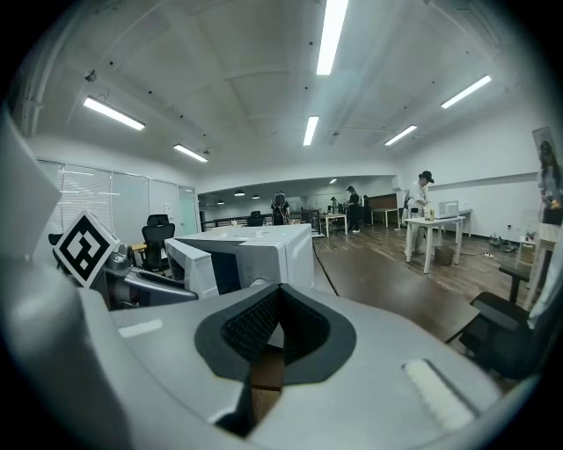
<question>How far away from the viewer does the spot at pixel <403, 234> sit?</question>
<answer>About 10.9 feet from the camera.</answer>
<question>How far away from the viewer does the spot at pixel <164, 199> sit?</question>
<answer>About 10.5 feet from the camera.</answer>
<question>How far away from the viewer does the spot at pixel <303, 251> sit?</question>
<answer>About 1.1 feet from the camera.</answer>
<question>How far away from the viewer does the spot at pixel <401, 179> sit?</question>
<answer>About 13.5 feet from the camera.</answer>
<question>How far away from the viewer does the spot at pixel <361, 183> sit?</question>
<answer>About 17.3 feet from the camera.</answer>
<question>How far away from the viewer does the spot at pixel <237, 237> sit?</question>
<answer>About 1.0 feet from the camera.</answer>
